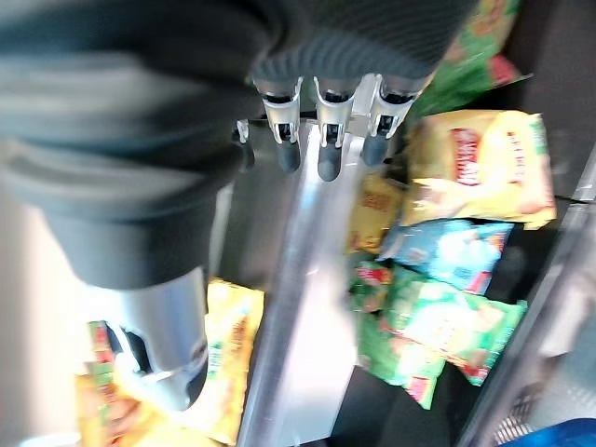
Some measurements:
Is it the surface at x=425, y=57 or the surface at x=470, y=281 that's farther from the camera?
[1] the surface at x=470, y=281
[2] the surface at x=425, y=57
1
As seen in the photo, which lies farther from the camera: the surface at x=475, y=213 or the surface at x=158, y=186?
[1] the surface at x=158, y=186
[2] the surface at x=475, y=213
2
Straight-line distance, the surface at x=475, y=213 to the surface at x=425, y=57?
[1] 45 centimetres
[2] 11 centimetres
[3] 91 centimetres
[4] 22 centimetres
1
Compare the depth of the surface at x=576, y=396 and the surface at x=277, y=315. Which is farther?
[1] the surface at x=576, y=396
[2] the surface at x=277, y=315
1
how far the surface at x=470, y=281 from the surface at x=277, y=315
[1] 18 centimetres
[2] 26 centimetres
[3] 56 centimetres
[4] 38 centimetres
4
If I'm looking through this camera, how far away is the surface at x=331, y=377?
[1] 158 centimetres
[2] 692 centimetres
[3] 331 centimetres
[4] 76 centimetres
4
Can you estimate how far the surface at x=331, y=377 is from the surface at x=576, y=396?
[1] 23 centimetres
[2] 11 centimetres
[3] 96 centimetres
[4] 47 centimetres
4
